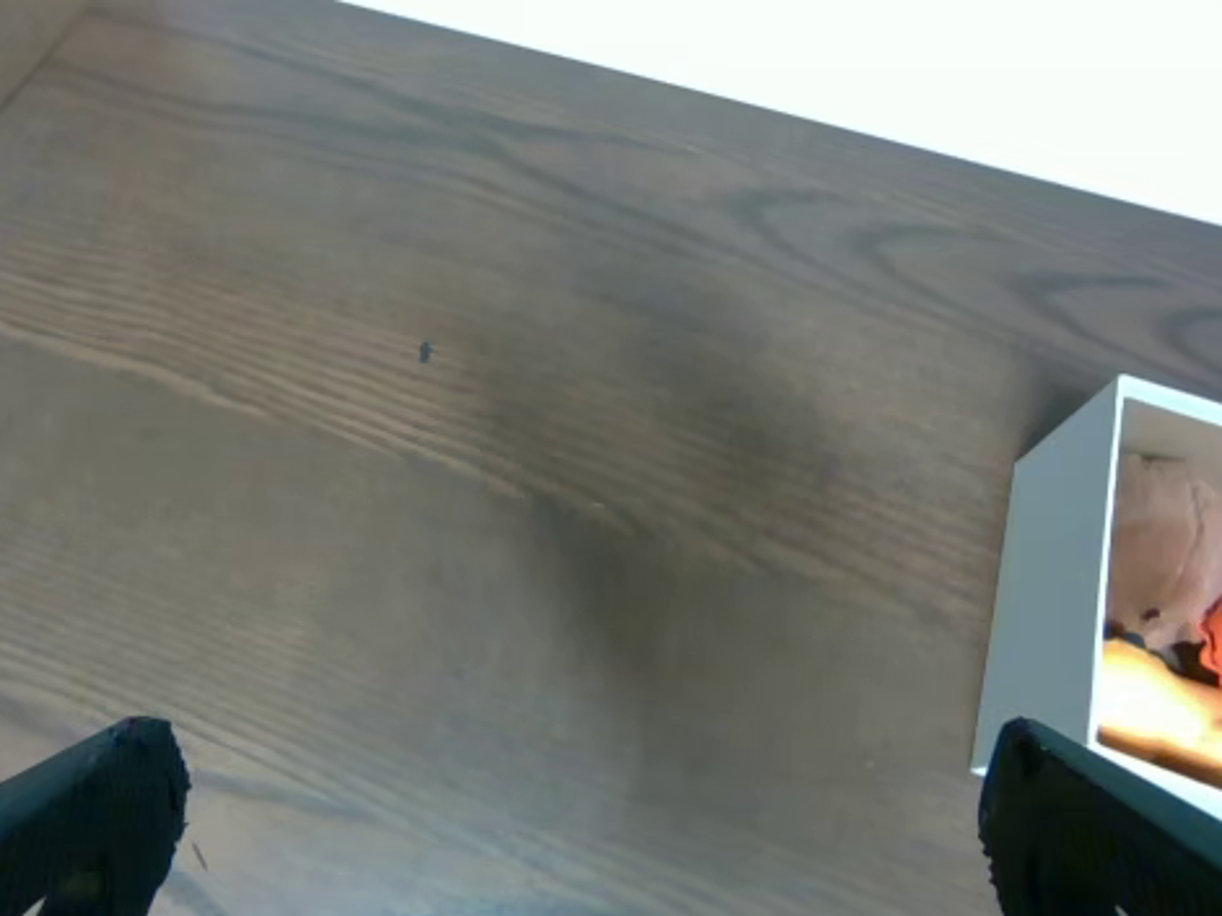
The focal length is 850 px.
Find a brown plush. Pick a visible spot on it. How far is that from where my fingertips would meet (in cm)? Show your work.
Where the fingertips would meet: pixel (560, 766), depth ≈ 9.5 cm
Brown plush: pixel (1171, 522), depth ≈ 38.8 cm
Ahead = object depth - fingertip depth = 38.8 - 9.5 = 29.3 cm
Right of the fingertips ≈ 28.1 cm
Down from the fingertips ≈ -0.8 cm
Total distance = √(ahead² + right² + down²) = √(29.3² + 28.1² + (-0.8)²) = 40.6 cm
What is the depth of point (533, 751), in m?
0.422
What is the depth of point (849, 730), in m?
0.430
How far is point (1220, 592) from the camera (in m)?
0.392
